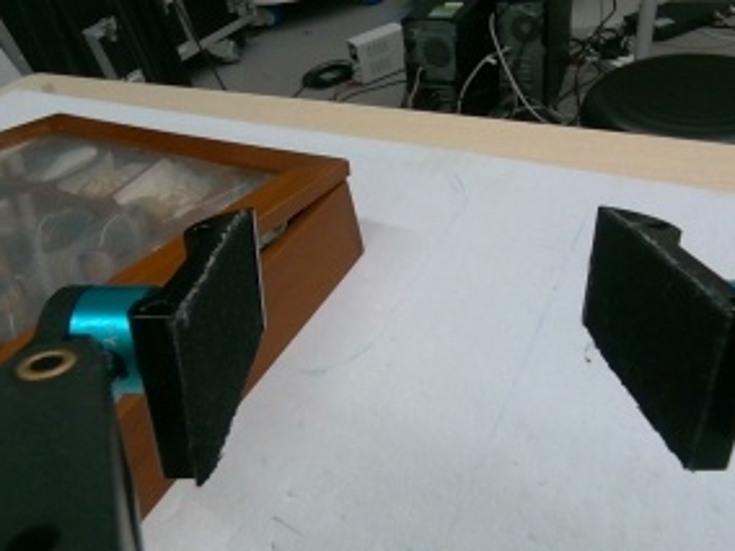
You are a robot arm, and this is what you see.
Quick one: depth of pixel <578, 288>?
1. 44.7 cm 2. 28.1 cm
2

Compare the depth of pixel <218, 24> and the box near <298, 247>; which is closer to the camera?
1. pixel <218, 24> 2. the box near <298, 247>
2

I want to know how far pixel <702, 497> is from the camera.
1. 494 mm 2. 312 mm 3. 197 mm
3

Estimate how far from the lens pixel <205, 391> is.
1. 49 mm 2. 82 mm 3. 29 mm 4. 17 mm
2

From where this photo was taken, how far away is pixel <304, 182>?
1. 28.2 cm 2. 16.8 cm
1

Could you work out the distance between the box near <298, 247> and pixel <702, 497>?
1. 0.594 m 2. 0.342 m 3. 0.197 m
3

